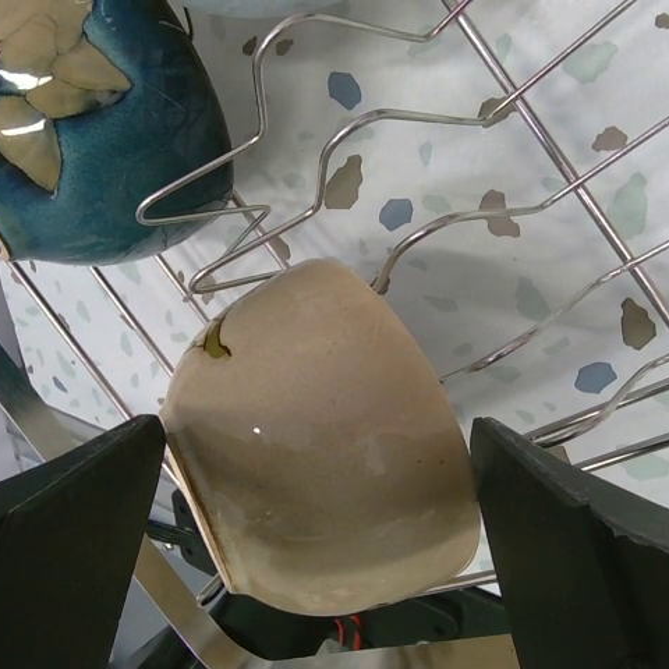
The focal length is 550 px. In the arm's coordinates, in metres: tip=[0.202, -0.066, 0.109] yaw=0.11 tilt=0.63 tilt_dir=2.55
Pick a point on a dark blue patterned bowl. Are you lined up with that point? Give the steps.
Dark blue patterned bowl: at (45, 114)
Spot straight below the gripper: (316, 428)
Gap right in the image ≈ -0.074 m
Gap up in the image ≈ 0.078 m
Image right, in the arm's axes = (cos(yaw), sin(yaw)) = (cos(0.11), sin(0.11)) = (0.994, 0.110)
Image up, in the arm's axes = (-sin(yaw), cos(yaw)) = (-0.110, 0.994)
Move = gap right * image right + gap up * image up = -0.074 * (0.994, 0.110) + 0.078 * (-0.110, 0.994) = (-0.082, 0.069) m
Goal = tip + move = (0.202, -0.066) + (-0.082, 0.069) = (0.120, 0.003) m
Length of the move = sqrt((-0.082)^2 + 0.069^2) = 0.107 m
Lined up (within 0.02 m)? 0.107 >= 0.02, so no
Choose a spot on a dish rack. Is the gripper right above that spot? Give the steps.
Dish rack: at (562, 258)
Spot straight below the gripper: (316, 428)
Gap right in the image ≈ 0.044 m
Gap up in the image ≈ 0.028 m
Image right, in the arm's axes = (cos(yaw), sin(yaw)) = (cos(0.11), sin(0.11)) = (0.994, 0.110)
Image up, in the arm's axes = (-sin(yaw), cos(yaw)) = (-0.110, 0.994)
Move = gap right * image right + gap up * image up = 0.044 * (0.994, 0.110) + 0.028 * (-0.110, 0.994) = (0.041, 0.033) m
Goal = tip + move = (0.202, -0.066) + (0.041, 0.033) = (0.243, -0.033) m
Length of the move = sqrt(0.041^2 + 0.033^2) = 0.053 m
Lined up (within 0.02 m)? 0.053 >= 0.02, so no
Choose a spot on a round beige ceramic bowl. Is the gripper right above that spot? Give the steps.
Round beige ceramic bowl: at (319, 452)
Spot straight below the gripper: (316, 428)
Gap right in the image ≈ 0.011 m
Gap up in the image ≈ 0.007 m (measured in the arm's xy plane; from this camera angle, the point appears below the landing spot)
Image right, in the arm's axes = (cos(yaw), sin(yaw)) = (cos(0.11), sin(0.11)) = (0.994, 0.110)
Image up, in the arm's axes = (-sin(yaw), cos(yaw)) = (-0.110, 0.994)
Move = gap right * image right + gap up * image up = 0.011 * (0.994, 0.110) + 0.007 * (-0.110, 0.994) = (0.010, 0.008) m
Goal = tip + move = (0.202, -0.066) + (0.010, 0.008) = (0.212, -0.058) m
Length of the move = sqrt(0.010^2 + 0.008^2) = 0.013 m
Lined up (within 0.02 m)? 0.013 < 0.02, so yes
